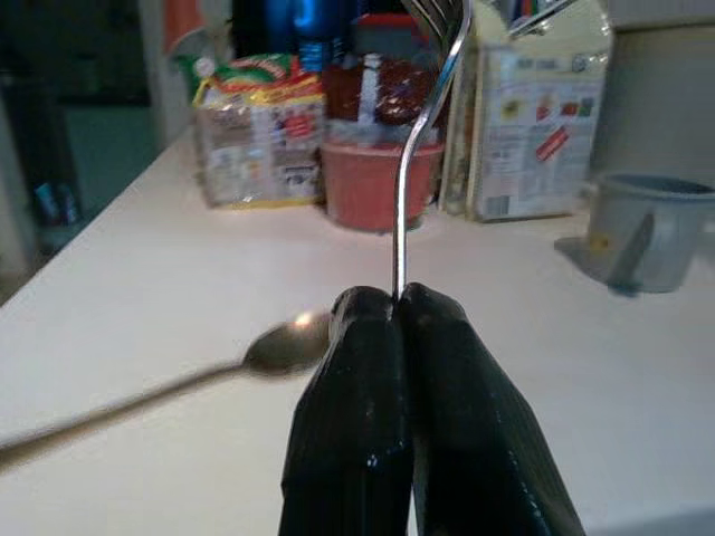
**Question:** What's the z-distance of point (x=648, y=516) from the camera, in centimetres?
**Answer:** 17.4 cm

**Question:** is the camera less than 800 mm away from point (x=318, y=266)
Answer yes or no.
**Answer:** yes

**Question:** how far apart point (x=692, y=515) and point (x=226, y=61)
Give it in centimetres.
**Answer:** 59.1 cm

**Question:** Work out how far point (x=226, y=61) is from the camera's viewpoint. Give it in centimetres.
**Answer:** 55.4 cm

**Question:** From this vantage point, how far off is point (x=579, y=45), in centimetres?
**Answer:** 46.4 cm

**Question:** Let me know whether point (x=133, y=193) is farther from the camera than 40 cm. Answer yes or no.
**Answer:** yes

